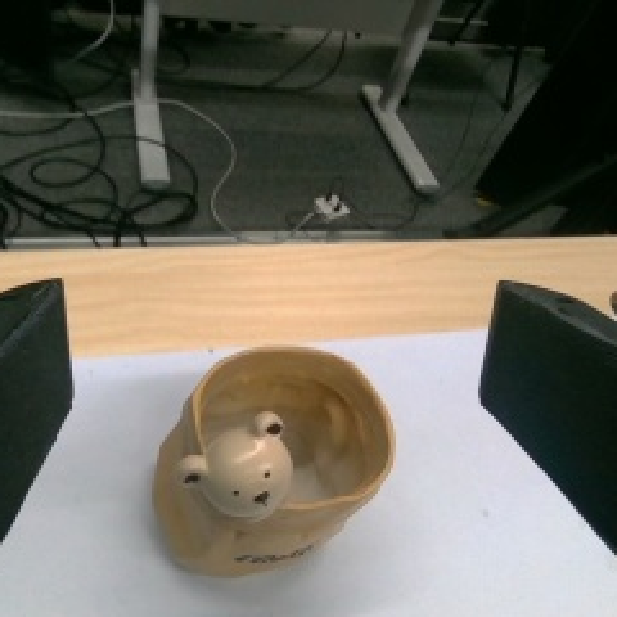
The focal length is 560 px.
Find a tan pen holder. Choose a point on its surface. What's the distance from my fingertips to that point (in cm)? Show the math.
Where the fingertips would meet: pixel (291, 318), depth ≈ 11.2 cm
Tan pen holder: pixel (276, 446), depth ≈ 16.9 cm
Forward = object depth − fingertip depth = 16.9 − 11.2 = 5.7 cm
Right of the fingertips ≈ 0.1 cm
Down from the fingertips ≈ 4.0 cm
Distance = √(forward² + right² + down²) = √(5.7² + 0.1² + 4.0²) = 7.0 cm
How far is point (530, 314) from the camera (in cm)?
9.2
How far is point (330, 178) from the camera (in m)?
1.518
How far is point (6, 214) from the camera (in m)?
1.247
